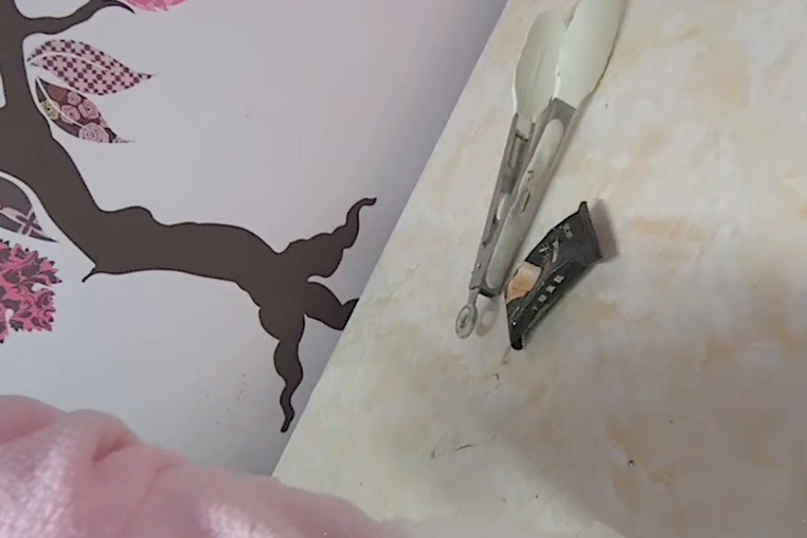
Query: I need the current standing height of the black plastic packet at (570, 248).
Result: Roughly 18 millimetres
